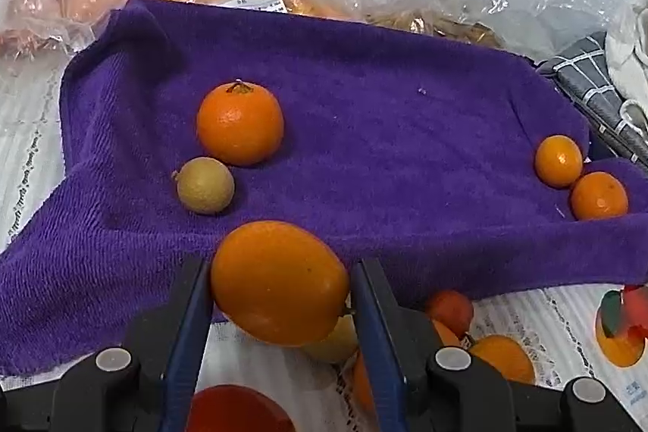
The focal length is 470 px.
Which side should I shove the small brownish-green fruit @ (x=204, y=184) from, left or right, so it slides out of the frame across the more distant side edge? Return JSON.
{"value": "left"}
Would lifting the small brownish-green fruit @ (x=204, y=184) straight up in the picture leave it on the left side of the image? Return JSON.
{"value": "yes"}
